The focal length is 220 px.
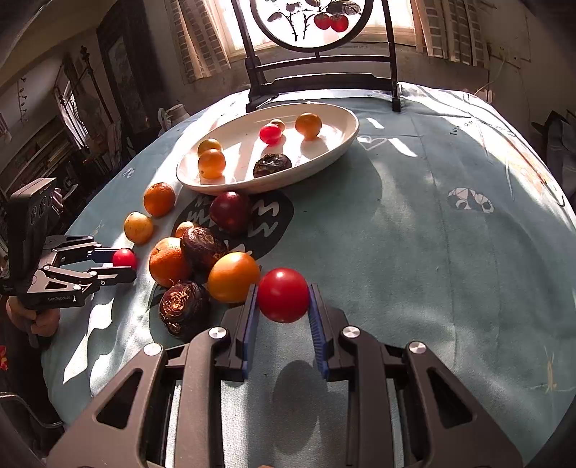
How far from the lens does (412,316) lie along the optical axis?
0.116 meters

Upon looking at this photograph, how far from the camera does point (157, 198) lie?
0.798 ft

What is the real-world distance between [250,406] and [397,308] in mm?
110

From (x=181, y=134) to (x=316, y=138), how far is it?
1.145ft

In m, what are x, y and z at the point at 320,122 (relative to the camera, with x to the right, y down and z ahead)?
(0.048, -0.151, 0.270)

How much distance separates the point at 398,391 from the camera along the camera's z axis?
57 mm

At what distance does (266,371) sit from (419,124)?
38.1 centimetres

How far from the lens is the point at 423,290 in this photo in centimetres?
12.5

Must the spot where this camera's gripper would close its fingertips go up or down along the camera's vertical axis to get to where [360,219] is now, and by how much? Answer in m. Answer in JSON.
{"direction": "up", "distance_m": 0.050}

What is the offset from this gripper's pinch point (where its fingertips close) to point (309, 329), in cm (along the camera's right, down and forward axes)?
(1.4, 2.3, 0.1)

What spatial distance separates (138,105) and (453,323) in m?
1.951

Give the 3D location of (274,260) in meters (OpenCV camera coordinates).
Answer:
(-0.008, 0.020, 0.177)

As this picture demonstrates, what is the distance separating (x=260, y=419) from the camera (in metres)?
0.095

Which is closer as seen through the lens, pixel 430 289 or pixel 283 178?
pixel 430 289

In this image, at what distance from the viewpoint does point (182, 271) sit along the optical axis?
0.544 feet

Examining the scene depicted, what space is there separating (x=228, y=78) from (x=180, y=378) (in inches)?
56.94

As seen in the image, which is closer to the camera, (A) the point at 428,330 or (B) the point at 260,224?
(A) the point at 428,330

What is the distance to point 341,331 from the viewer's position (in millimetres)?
77

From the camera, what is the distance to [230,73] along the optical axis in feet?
3.395

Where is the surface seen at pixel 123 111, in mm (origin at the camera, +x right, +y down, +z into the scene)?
(-1383, -1052, 1295)

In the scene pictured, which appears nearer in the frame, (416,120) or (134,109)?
(416,120)

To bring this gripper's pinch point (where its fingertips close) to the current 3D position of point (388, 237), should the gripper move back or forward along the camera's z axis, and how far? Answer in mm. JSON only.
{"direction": "forward", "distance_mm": 32}

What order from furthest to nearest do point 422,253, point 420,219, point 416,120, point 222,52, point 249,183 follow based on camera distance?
point 222,52
point 416,120
point 249,183
point 420,219
point 422,253

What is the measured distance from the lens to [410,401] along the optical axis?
46mm

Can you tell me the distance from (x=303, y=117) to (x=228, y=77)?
1171 mm

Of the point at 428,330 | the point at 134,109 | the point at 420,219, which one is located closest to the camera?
the point at 428,330

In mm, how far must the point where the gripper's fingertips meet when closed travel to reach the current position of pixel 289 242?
62
